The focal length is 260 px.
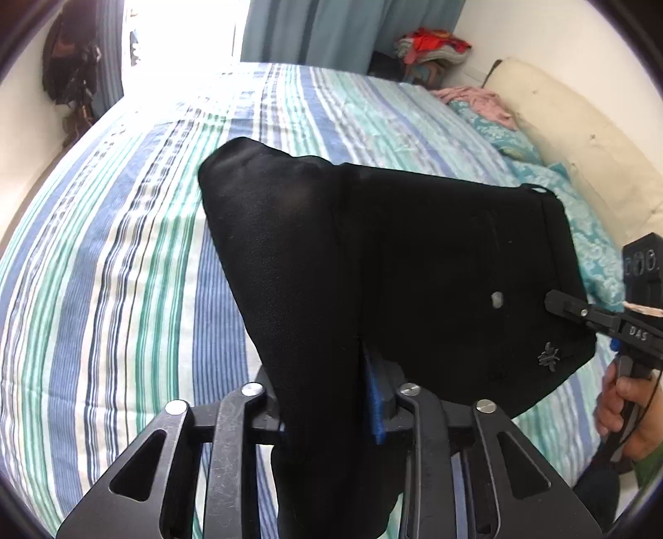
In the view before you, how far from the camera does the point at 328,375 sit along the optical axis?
0.089m

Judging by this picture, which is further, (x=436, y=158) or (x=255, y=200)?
(x=436, y=158)

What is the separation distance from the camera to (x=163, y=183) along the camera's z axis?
0.330 meters

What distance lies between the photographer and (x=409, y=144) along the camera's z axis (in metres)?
0.619

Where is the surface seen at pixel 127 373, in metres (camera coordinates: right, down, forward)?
(-0.197, 0.097, 0.179)

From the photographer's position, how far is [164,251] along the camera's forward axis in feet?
0.867

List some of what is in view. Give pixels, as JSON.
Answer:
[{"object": "cream pillow", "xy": [580, 141]}, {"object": "striped bed", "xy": [103, 270]}]

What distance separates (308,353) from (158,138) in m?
0.577

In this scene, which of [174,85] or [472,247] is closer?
[472,247]

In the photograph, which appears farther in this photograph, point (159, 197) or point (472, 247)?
point (159, 197)

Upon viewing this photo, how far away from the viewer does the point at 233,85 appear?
669 millimetres

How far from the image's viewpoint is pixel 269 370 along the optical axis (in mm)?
86

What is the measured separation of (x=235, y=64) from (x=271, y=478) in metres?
1.479

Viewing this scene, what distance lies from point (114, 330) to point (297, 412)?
0.250m

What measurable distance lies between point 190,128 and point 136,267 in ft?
1.258

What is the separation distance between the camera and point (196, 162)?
0.372 meters

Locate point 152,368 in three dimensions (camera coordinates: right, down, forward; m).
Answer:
(-0.168, 0.089, 0.190)

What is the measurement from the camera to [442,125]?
32.65 inches
